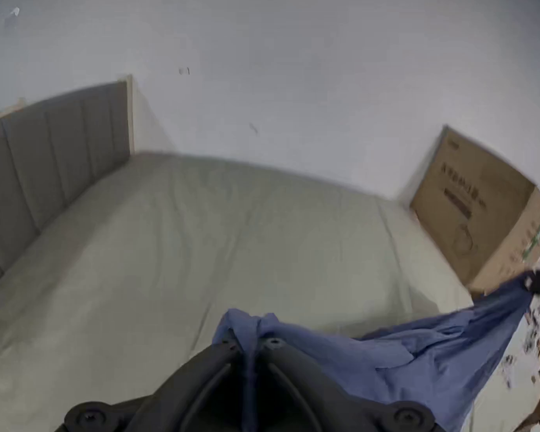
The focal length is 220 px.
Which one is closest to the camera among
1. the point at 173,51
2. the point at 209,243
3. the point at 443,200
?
the point at 209,243

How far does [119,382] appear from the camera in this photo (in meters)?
0.224

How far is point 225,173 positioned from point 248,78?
41.5 cm

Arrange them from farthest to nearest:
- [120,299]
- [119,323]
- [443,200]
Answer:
[443,200]
[120,299]
[119,323]

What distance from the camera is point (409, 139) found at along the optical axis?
940 mm

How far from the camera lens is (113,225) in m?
0.504

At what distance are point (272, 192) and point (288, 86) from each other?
461 mm

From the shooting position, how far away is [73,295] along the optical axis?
0.312 m

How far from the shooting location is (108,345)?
0.265 meters

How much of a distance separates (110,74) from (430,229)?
1.700 meters

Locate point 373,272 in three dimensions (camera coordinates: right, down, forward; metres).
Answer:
(0.299, 0.154, 0.580)

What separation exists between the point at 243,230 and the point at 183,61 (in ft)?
2.525

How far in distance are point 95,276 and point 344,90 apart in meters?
1.072

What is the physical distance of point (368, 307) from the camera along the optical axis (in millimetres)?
474

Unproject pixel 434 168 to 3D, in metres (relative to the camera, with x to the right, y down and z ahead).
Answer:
(0.864, -0.268, 0.965)

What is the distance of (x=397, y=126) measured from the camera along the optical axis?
90.9 centimetres

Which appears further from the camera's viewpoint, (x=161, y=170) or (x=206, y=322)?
(x=161, y=170)

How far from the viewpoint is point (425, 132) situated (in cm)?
90.7

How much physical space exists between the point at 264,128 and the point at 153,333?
878 mm

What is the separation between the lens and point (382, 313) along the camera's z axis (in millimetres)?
464

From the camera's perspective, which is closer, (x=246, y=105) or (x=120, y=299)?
(x=120, y=299)

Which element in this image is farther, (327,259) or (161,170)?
(161,170)

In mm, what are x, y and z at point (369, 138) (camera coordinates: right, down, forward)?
(468, -369, 952)
